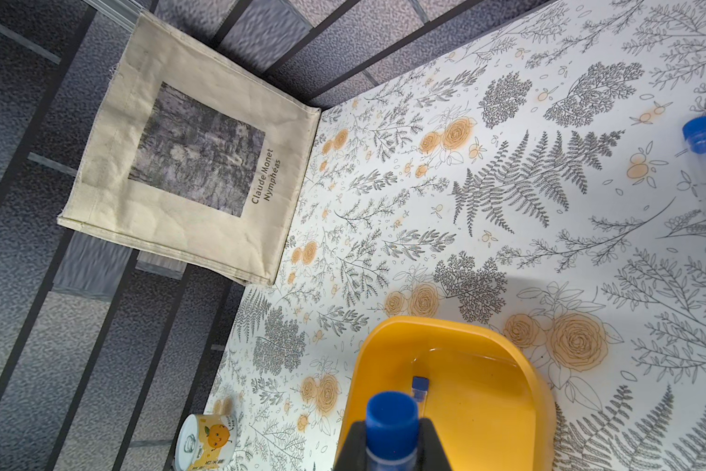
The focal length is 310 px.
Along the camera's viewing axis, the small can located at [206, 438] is 473 mm out.
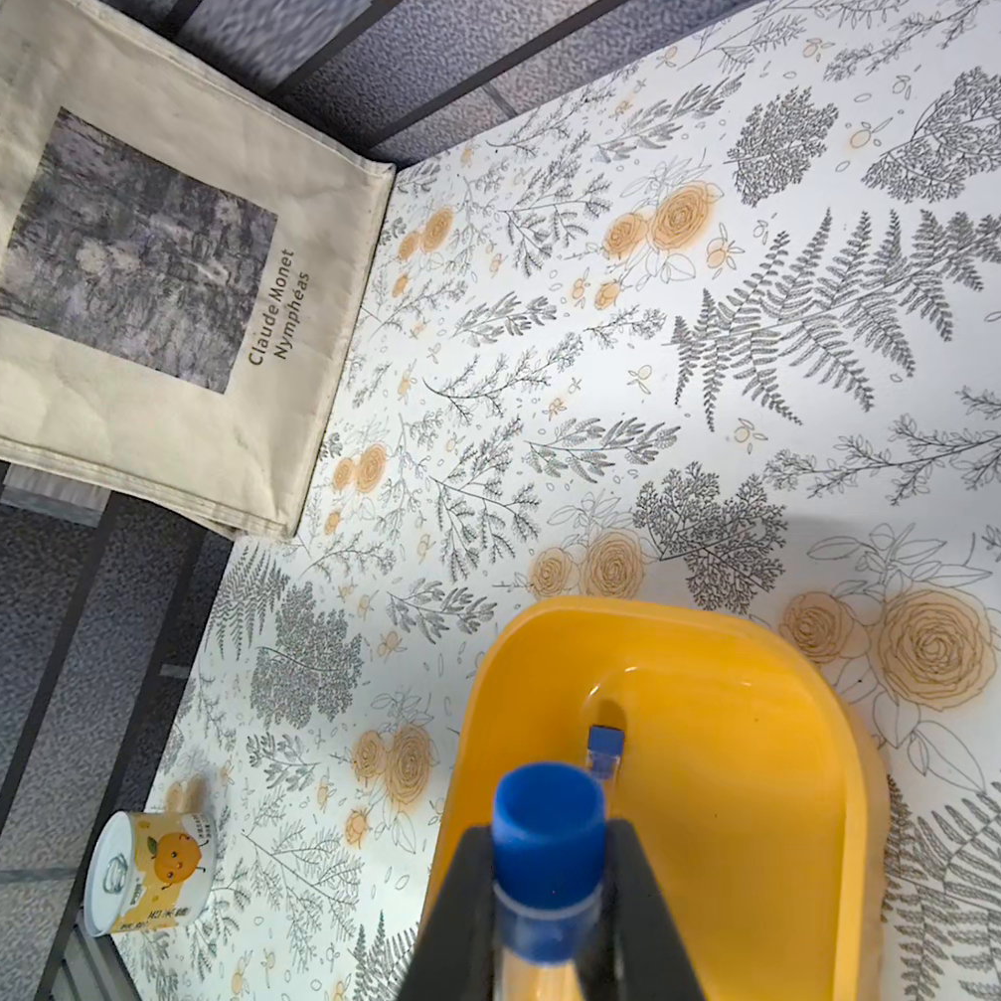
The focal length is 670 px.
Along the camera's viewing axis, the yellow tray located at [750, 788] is 260 mm out.
